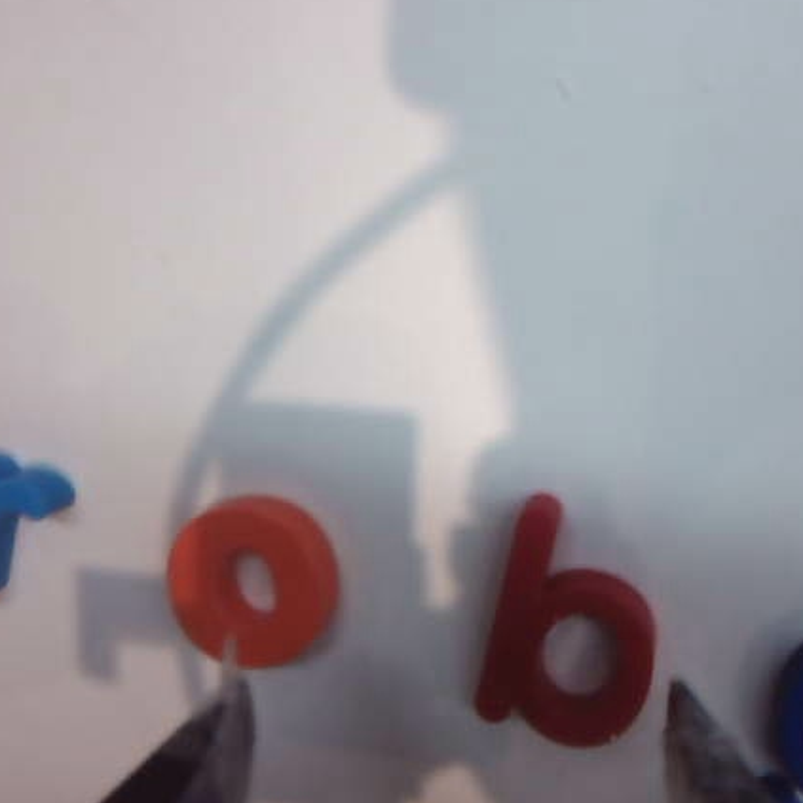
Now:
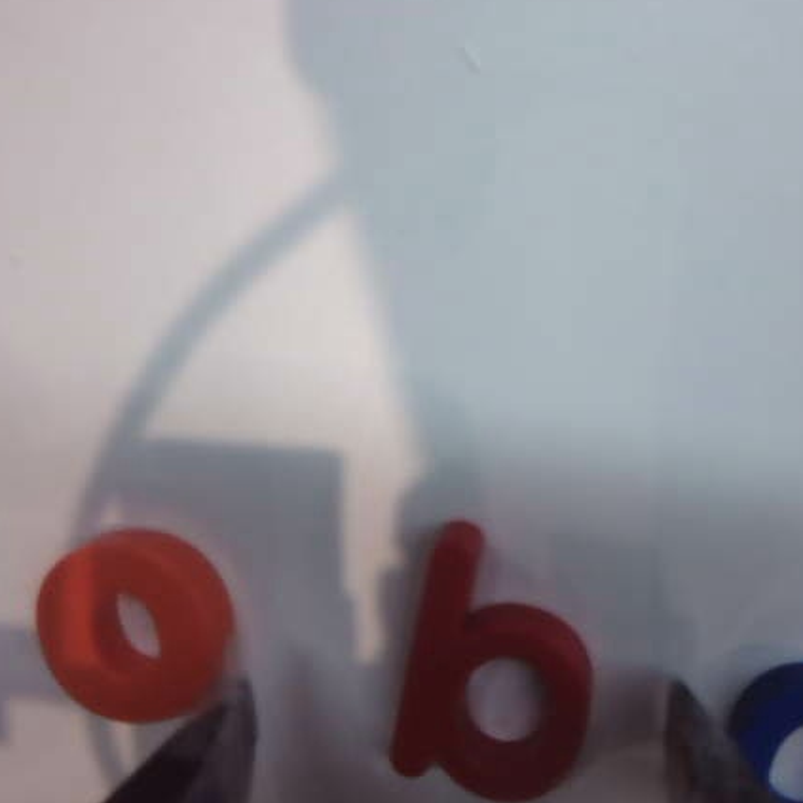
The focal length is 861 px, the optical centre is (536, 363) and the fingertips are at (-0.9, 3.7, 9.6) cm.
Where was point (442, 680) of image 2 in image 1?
[522, 635]
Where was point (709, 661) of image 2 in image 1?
[762, 624]
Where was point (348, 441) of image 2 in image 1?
[450, 414]
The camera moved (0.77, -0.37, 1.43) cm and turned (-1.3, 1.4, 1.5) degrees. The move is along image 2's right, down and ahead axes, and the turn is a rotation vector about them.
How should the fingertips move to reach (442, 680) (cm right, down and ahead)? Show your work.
Same point in image 1: (522, 635)
Lens distortion: small
Corrected for the turn = (522, 635) rotated by (1.3, -1.4, -1.5) degrees = (508, 614)
Parallax in x = 508 − 442 = 66 px
Pixels from centre = 508 − 536 = -28 px
Depth = (focal length × move right − pixels from centre × move ahead) / parallax = (861 × 0.77 − (-28) × 1.43) / 66 = (662.97 − (-40.04)) / 66 = 703.01 / 66 = 10.7 cm
Right of the camera = (x − centre x) × depth / focal length = (442 − 536) × 10.7 / 861 = -1.2 cm
Down from the camera = (y − centre y) × depth / focal length = (680 − 363) × 10.7 / 861 = 3.9 cm
Offset = (right, down, depth) − fingertips = (-1.2, 3.9, 10.7) − (-0.9, 3.7, 9.6) = (-0.3, 0.2, 1.1) cm
Would closing now pinch that exact spot? maybe
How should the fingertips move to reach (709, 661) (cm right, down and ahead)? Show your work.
Same point in image 1: (762, 624)
Lens distortion: small
Corrected for the turn = (762, 624) rotated by (1.3, -1.4, -1.5) degrees = (745, 596)
Parallax in y = 596 − 661 = -65 px
Pixels from centre = 596 − 363 = 233 px
Depth = (focal length × move down − pixels from centre × move ahead) / parallax = (861 × (-0.37) − 233 × 1.43) / (-65) = (-318.57 − 333.19) / (-65) = -651.76 / (-65) = 10.0 cm
Right of the camera = (x − centre x) × depth / focal length = (709 − 536) × 10.0 / 861 = 2.0 cm
Down from the camera = (y − centre y) × depth / focal length = (661 − 363) × 10.0 / 861 = 3.5 cm
Offset = (right, down, depth) − fingertips = (2.0, 3.5, 10.0) − (-0.9, 3.7, 9.6) = (2.9, -0.2, 0.4) cm
Would closing now pinch that exact spot? maybe
